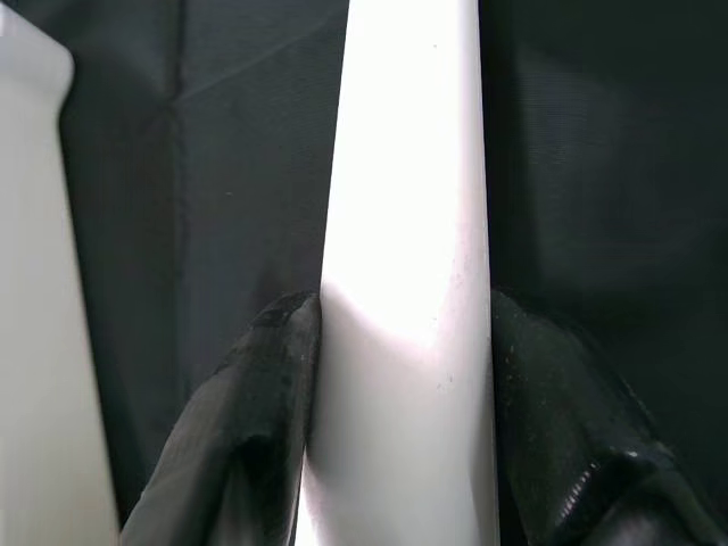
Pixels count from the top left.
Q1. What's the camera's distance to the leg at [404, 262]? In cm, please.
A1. About 8.6 centimeters

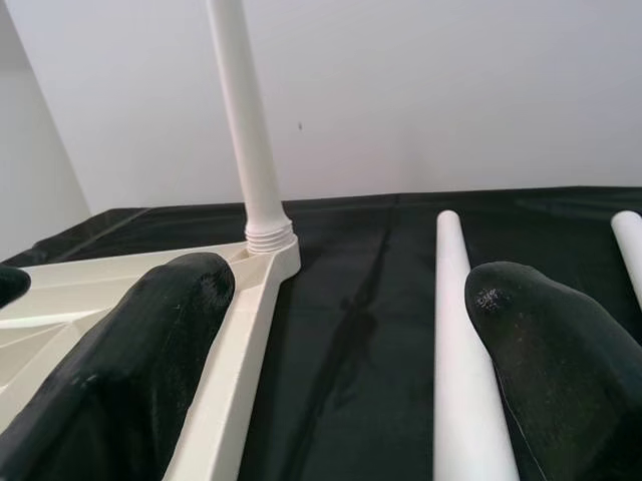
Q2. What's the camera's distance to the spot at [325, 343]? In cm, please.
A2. About 32.4 centimeters

